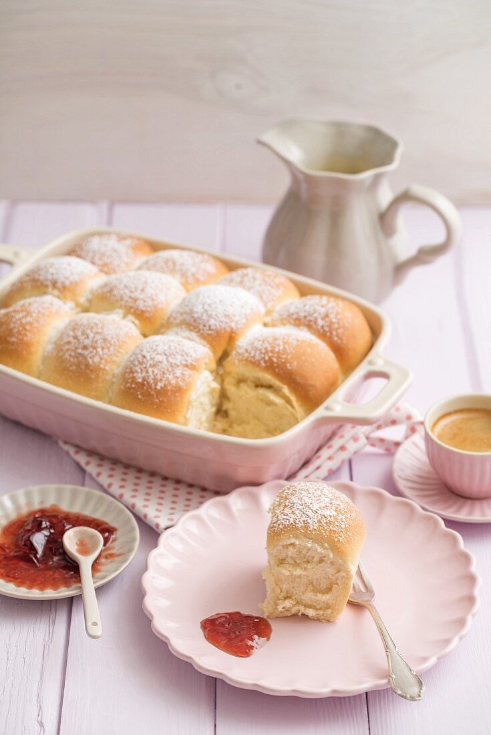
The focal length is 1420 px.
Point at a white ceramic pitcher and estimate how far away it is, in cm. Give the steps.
Pixel: (346, 208)
Opposite edges: (280, 123), (401, 278)
Size in pixels = sqrt((401 - 280)^2 + (278 - 123)^2) = 197 px
Actual size: about 15.9 cm
Distance = focal length * actual size / size in pixels = 1420 * 15.9 / 197 = 114.6 cm
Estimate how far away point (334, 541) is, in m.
0.85
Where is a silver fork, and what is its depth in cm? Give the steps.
Pixel: (394, 659)
Opposite edges: (359, 564), (415, 699)
Size in pixels = sqrt((415 - 359)^2 + (699 - 564)^2) = 146 px
Actual size: about 8.4 cm
Distance = focal length * actual size / size in pixels = 1420 * 8.4 / 146 = 81.7 cm
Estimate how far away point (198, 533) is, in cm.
91.5
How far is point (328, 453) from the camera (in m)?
1.00
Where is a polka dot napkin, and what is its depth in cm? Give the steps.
Pixel: (190, 498)
Opposite edges: (108, 492), (414, 430)
Size in pixels = sqrt((414 - 108)^2 + (492 - 430)^2) = 312 px
Actual size: about 21.6 cm
Distance = focal length * actual size / size in pixels = 1420 * 21.6 / 312 = 98.3 cm
